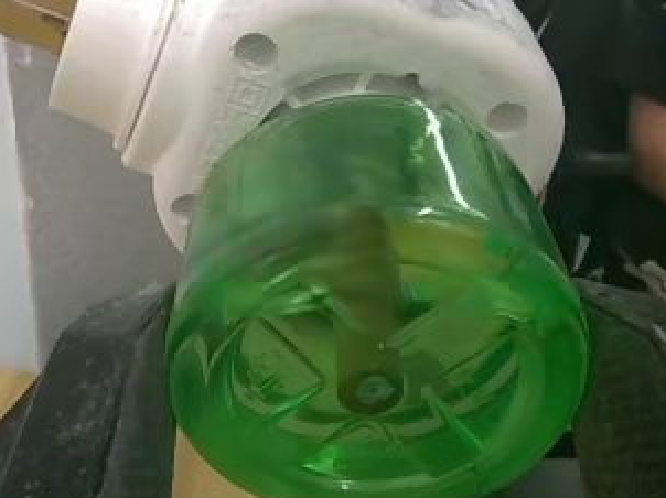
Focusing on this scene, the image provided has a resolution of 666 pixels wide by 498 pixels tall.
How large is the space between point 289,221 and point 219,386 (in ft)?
0.06

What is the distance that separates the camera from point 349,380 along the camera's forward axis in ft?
0.30

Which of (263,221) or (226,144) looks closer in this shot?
(263,221)

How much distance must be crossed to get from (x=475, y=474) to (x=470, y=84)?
4.9 cm

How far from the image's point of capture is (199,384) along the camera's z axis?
0.09 m

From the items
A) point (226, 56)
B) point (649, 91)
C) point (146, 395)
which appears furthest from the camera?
point (649, 91)

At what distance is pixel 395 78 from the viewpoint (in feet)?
0.36

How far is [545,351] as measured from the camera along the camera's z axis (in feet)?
0.29

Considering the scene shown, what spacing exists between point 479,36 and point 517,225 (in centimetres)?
3.5

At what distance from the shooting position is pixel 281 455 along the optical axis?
0.311ft

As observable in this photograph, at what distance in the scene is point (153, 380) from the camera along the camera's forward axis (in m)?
0.09

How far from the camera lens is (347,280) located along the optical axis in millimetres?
84

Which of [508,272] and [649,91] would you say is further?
[649,91]

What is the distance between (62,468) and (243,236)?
0.097 feet

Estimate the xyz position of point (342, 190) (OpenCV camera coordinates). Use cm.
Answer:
(0.1, -0.6, 8.6)

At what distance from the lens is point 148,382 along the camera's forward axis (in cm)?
8.2

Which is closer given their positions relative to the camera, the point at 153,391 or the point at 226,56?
the point at 153,391

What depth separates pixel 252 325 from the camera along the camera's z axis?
0.09 meters

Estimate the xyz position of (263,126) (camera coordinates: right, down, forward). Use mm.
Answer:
(-8, -14, 97)

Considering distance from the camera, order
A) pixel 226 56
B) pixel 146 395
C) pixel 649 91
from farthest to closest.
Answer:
pixel 649 91
pixel 226 56
pixel 146 395

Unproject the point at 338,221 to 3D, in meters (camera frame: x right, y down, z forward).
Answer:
(0.000, -0.003, 0.082)
